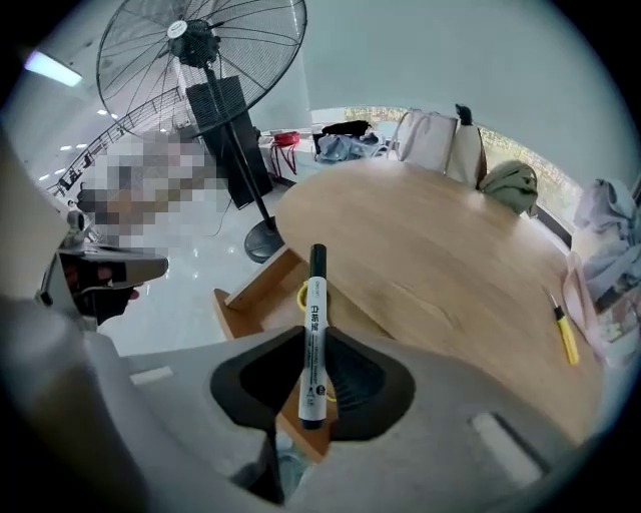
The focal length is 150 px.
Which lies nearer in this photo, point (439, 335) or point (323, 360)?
point (323, 360)

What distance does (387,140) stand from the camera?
668 millimetres

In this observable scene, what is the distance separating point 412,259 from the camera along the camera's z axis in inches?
7.92

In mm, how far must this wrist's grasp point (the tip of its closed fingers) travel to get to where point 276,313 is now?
219

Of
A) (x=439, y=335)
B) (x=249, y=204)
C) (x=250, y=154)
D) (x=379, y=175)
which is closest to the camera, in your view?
(x=439, y=335)

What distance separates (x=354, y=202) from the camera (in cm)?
30.8

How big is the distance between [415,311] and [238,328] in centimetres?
28.1

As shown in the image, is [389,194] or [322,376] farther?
[389,194]

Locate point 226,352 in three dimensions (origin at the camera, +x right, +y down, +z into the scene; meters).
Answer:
(-0.046, 0.050, 0.062)

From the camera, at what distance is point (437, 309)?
0.494 feet

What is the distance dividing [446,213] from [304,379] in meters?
0.363

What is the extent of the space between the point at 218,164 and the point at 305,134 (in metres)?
0.749

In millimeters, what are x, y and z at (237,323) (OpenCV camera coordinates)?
(-150, 131, 252)

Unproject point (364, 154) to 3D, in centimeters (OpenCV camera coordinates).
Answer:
(20.8, -44.1, 59.0)

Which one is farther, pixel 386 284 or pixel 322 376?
pixel 386 284

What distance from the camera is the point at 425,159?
1.300ft

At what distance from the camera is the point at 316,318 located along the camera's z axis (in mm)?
110

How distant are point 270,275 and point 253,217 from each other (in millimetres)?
989

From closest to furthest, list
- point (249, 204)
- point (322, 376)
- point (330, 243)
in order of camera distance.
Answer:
point (322, 376), point (330, 243), point (249, 204)

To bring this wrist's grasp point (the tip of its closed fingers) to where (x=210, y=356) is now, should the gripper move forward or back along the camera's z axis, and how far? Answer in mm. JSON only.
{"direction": "back", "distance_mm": 51}

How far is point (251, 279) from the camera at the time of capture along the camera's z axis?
0.942ft

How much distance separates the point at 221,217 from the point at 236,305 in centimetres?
127.8

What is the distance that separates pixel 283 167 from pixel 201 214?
1.026 metres

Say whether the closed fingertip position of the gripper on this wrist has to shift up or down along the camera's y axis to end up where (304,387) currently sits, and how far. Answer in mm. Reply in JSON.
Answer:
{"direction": "down", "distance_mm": 42}

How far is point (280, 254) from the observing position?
30.5 centimetres

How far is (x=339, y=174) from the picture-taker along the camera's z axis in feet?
1.344

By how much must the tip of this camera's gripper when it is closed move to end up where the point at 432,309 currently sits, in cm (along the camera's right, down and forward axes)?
(14.6, 1.4, 4.6)
